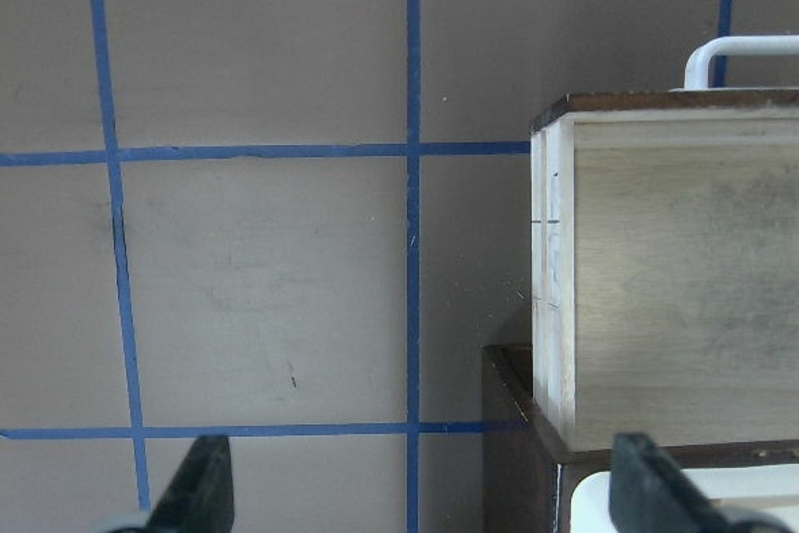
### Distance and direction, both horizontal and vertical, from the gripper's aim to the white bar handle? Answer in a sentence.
The move is 20.8 cm to the right and 13.1 cm up.

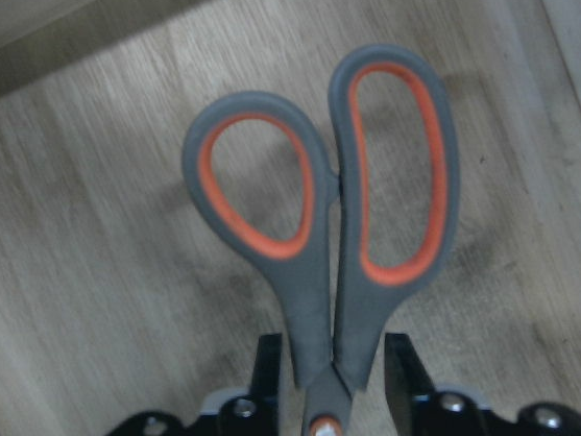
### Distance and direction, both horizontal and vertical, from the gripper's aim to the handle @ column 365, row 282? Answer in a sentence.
The move is 0.8 cm to the right and 3.2 cm up.

